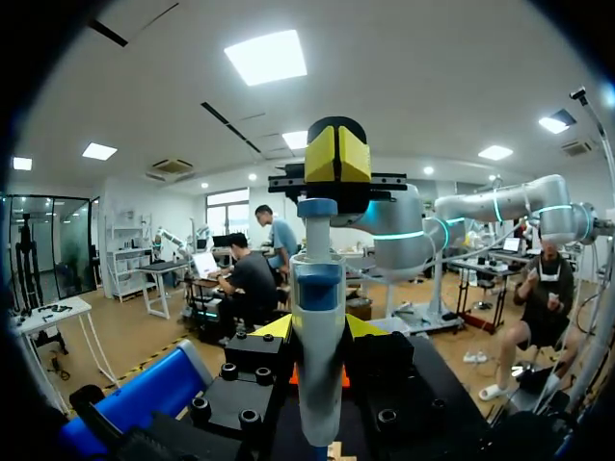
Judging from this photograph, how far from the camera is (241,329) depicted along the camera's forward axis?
2.127 meters

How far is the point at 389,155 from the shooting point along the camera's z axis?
353.6 cm

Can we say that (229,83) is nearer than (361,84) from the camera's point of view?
Yes

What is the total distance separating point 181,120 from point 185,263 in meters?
2.100

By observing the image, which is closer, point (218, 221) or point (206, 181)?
point (206, 181)

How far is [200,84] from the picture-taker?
139.8 centimetres

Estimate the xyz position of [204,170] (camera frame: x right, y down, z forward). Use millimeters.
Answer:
(-2290, -1345, 4021)

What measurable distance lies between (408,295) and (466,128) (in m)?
2.970

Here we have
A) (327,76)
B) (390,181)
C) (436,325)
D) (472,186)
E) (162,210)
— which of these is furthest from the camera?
(472,186)

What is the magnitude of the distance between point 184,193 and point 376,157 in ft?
17.295

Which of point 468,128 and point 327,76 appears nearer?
point 327,76

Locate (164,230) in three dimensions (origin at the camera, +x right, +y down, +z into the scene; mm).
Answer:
(-1855, -23, 2181)

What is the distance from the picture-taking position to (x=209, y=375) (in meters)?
0.221

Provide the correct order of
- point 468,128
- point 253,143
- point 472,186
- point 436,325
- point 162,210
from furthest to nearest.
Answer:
point 472,186, point 162,210, point 253,143, point 468,128, point 436,325

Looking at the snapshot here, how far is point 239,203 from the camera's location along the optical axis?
222.44 inches

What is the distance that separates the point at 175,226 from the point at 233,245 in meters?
4.181

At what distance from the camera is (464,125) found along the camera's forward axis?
2.021 m

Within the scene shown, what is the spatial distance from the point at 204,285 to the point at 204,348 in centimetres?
73.5

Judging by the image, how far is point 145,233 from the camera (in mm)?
3676

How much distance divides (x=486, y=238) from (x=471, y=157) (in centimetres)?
185.5

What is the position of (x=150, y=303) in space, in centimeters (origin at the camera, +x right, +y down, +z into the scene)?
(-285.7, 126.8, 271.9)

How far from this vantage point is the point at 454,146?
2786 millimetres

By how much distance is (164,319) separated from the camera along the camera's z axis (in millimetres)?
2257
